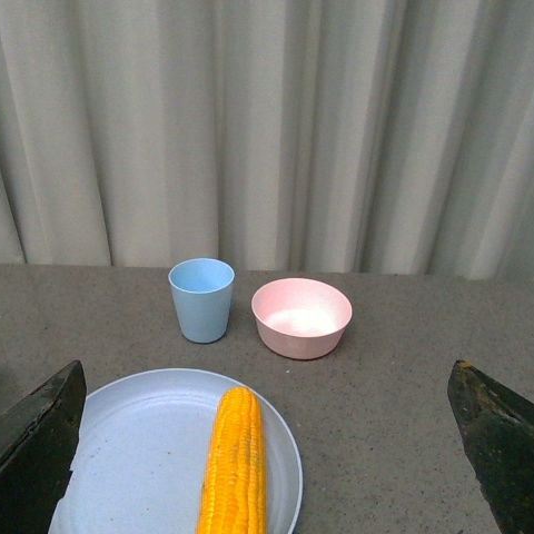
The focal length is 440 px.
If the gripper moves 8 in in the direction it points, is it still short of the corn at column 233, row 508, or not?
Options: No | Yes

No

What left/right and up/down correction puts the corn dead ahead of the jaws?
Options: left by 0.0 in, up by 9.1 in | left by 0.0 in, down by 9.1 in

left by 0.0 in, down by 9.1 in

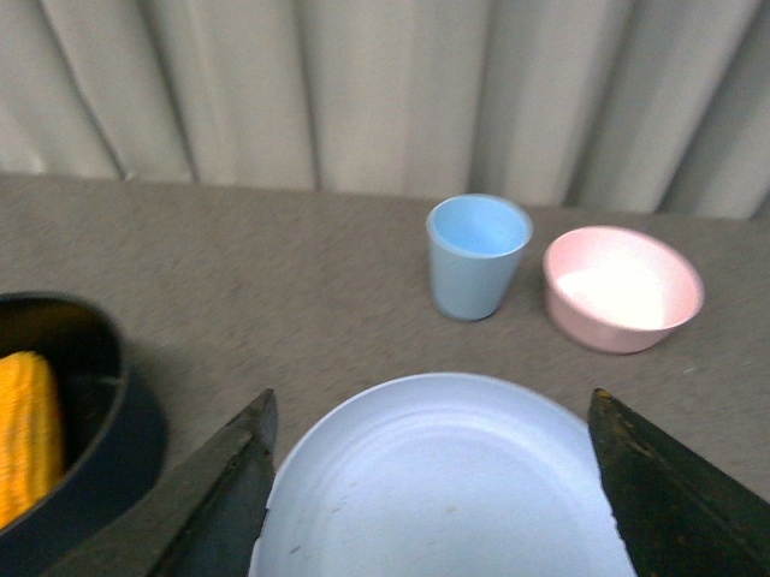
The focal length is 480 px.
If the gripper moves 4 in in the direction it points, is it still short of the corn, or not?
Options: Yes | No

Yes

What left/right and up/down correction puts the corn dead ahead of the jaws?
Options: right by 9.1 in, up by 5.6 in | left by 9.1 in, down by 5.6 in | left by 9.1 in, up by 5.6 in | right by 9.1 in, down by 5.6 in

left by 9.1 in, down by 5.6 in

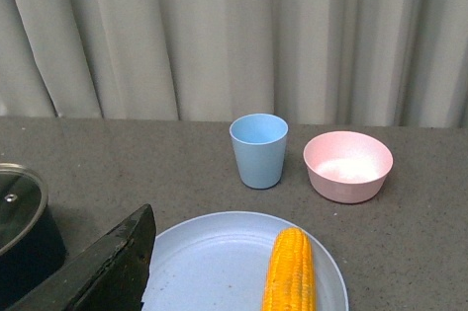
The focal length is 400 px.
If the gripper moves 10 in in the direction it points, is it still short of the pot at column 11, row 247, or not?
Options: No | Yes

No

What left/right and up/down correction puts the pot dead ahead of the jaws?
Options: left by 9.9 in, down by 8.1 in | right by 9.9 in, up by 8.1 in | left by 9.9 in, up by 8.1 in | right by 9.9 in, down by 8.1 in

left by 9.9 in, down by 8.1 in

